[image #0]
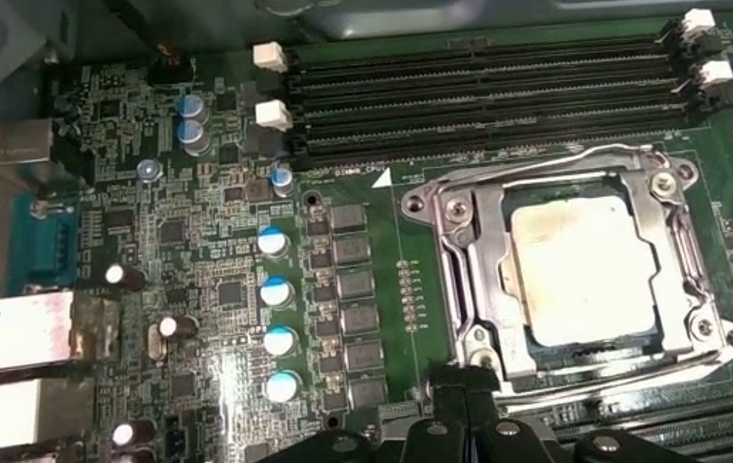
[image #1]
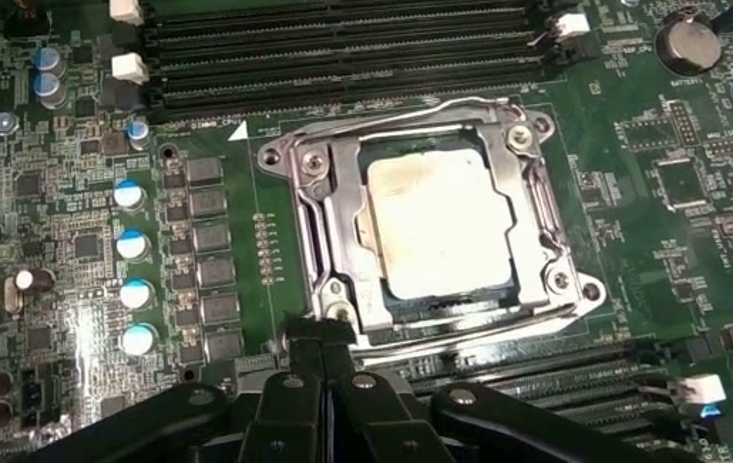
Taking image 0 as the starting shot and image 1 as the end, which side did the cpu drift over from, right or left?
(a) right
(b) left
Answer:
a
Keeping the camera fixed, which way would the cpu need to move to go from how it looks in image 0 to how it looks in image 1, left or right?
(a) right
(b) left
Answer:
b
